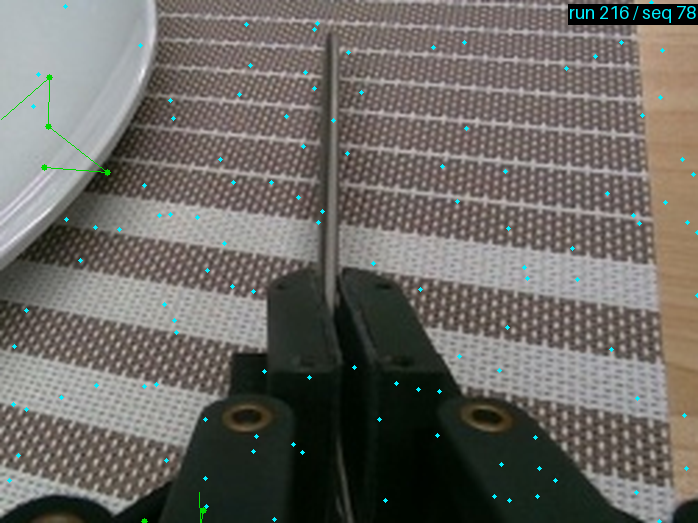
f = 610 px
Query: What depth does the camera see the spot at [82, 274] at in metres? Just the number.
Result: 0.131
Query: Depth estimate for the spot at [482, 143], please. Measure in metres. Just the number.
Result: 0.151
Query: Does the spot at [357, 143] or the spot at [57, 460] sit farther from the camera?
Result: spot at [357, 143]
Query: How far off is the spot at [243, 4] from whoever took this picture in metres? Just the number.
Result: 0.191
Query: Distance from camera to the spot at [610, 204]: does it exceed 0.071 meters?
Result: yes
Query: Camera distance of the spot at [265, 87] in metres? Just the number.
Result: 0.167
